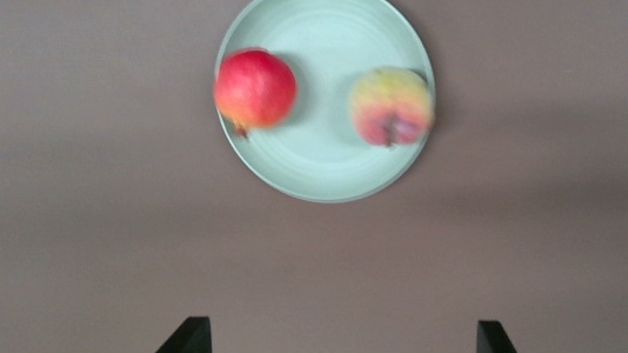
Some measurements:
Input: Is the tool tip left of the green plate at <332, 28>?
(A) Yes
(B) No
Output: B
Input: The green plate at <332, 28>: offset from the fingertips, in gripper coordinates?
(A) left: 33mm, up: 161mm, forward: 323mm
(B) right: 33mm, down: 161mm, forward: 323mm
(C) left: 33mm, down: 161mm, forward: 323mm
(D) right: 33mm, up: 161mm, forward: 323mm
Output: A
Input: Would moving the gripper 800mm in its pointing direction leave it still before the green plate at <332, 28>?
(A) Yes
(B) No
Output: B
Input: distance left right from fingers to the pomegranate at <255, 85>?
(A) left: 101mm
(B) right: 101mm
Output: A
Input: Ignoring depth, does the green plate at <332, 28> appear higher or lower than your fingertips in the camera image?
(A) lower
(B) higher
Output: B
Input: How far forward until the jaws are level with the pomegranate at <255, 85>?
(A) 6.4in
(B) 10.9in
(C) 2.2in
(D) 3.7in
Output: B
